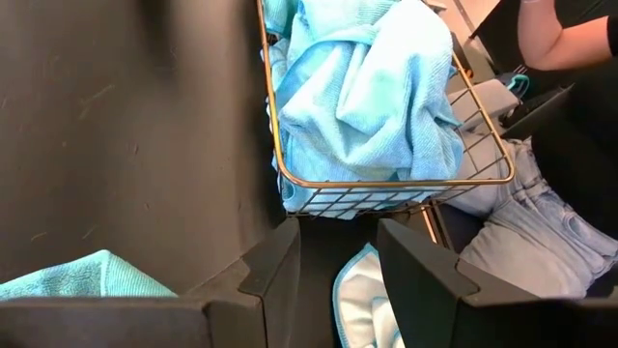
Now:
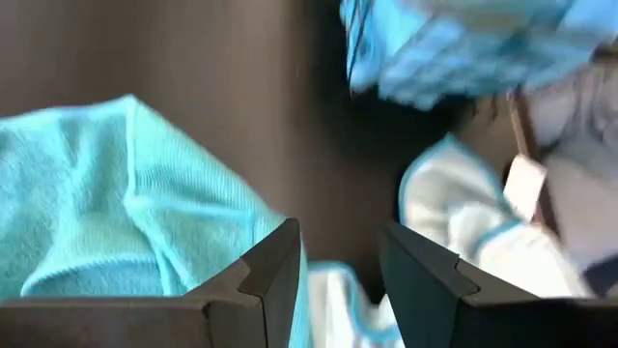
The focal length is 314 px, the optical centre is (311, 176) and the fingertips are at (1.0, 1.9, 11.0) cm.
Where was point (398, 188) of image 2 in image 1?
[333, 290]
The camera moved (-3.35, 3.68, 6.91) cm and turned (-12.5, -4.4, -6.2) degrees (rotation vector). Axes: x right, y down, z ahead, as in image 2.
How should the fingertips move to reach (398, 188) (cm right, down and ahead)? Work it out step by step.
In image 1: (333, 290)
Lens distortion: small
Without the rotation = (333, 290) rotated by (12.5, 4.4, 6.2) degrees = (347, 221)
Disparity in x = 347 − 398 = -51 px
Pixels from centre = 347 − 311 = 36 px
Depth = (focal length × move right − pixels from centre × move ahead) ÷ disparity = (314 × (-3.35) − 36 × 6.91) ÷ (-51) = (-1051.9 − 248.76) ÷ (-51) = -1300.66 ÷ (-51) = 25.5 cm
Right of the camera = (x − centre x) × depth ÷ focal length = (398 − 311) × 25.5 ÷ 314 = 7.1 cm
Down from the camera = (y − centre y) × depth ÷ focal length = (188 − 176) × 25.5 ÷ 314 = 1.0 cm
Offset = (right, down, depth) − fingertips = (7.1, 1.0, 25.5) − (1.0, 1.9, 11.0) = (6.1, -0.9, 14.5) cm
Between the fingers? no
